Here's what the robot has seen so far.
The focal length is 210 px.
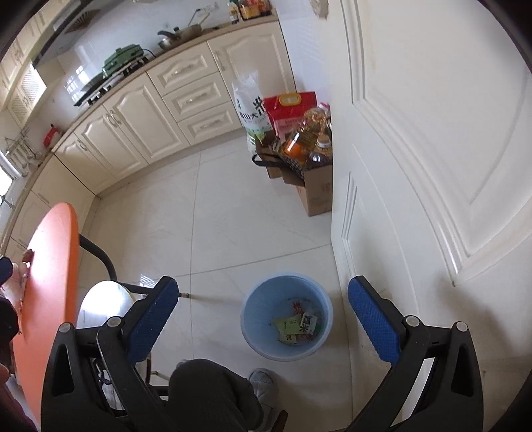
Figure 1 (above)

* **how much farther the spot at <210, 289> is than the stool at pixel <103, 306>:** 46.1 centimeters.
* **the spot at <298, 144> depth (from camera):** 76.1 centimeters.
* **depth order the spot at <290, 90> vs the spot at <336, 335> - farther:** The spot at <290, 90>.
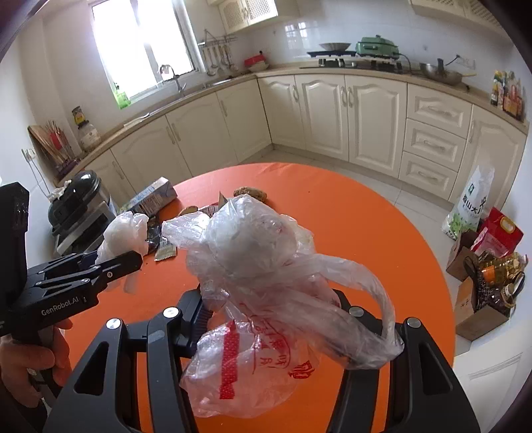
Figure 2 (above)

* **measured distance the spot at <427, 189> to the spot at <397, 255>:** 128.6 centimeters.
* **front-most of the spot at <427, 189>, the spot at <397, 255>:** The spot at <397, 255>.
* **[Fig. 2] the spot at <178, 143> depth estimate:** 131.2 centimeters.
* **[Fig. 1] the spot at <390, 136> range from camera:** 16.8 centimeters.
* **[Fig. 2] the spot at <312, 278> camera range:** 8.3 centimeters.
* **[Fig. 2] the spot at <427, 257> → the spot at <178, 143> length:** 149.8 centimeters.
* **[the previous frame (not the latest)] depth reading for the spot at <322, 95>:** 71.0 centimeters.
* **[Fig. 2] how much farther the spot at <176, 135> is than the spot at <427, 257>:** 110.5 centimeters.
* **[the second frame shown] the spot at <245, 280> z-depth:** 8.1 centimeters.
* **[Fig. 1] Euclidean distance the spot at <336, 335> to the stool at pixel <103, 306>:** 78.2 centimeters.
